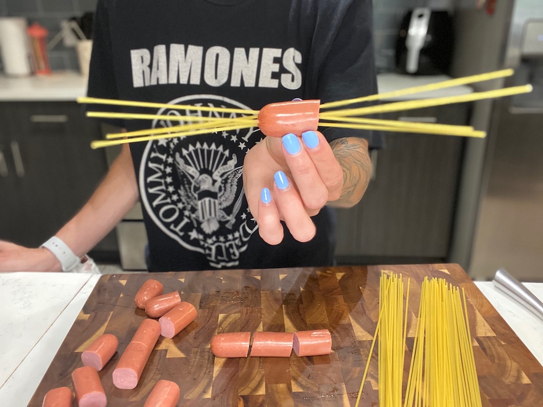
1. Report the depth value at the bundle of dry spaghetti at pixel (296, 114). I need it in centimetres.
37.2 cm
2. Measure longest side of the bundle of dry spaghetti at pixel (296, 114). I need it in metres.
0.285 m
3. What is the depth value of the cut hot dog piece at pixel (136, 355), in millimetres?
422 mm
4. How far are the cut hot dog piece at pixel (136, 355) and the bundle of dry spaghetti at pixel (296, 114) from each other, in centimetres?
20.4 cm
